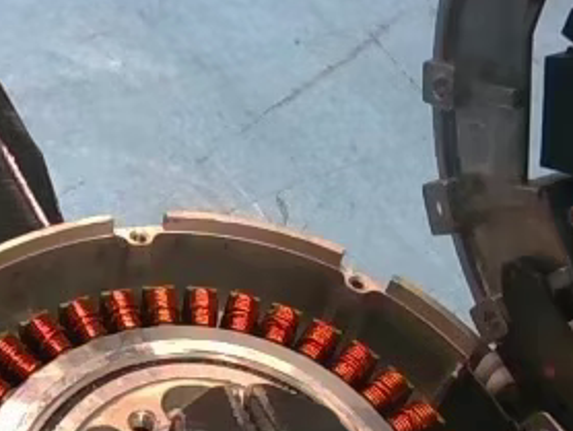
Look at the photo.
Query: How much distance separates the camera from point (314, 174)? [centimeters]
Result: The depth is 19.6 centimeters.
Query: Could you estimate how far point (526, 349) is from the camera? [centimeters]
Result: The camera is 11.1 centimeters from point (526, 349).
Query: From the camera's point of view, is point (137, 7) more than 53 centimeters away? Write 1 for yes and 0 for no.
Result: 0
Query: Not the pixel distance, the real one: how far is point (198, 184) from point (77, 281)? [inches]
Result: Estimated: 3.1 inches.
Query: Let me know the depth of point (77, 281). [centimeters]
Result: 11.0 centimeters or so.
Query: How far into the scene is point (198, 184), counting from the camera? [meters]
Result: I'd estimate 0.186 meters.
